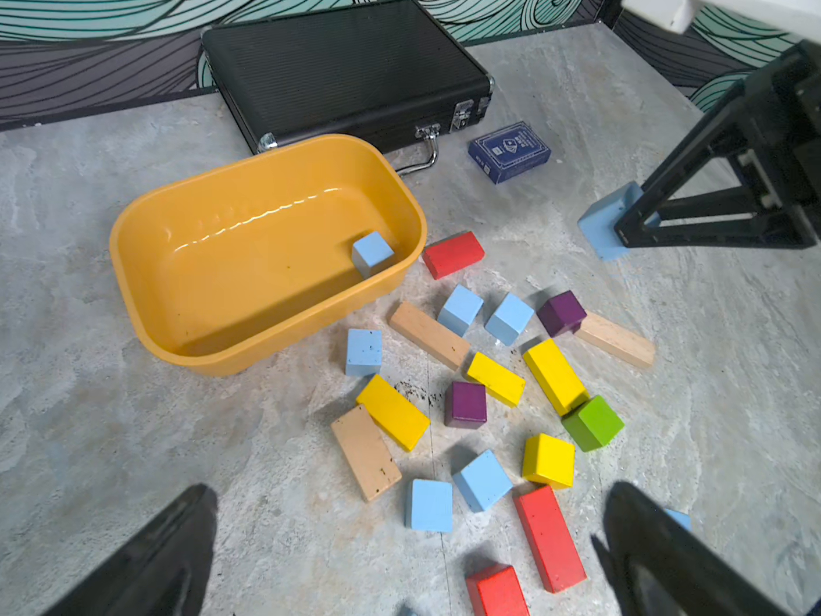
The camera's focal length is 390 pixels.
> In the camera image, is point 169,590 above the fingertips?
No.
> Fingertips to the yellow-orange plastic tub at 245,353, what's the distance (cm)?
About 23.1 cm from the yellow-orange plastic tub at 245,353.
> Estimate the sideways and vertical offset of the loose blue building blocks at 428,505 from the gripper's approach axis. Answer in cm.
The alignment correction needed for the loose blue building blocks at 428,505 in the gripper's frame is 1.3 cm right and 17.8 cm down.
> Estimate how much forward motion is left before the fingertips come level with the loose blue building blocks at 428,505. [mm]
Around 118 mm forward.
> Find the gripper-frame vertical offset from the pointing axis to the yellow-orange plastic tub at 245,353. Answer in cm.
In the gripper's frame, the vertical correction needed to align with the yellow-orange plastic tub at 245,353 is 9.4 cm down.
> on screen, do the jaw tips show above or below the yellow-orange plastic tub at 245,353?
The jaw tips appear below the yellow-orange plastic tub at 245,353 in the image.
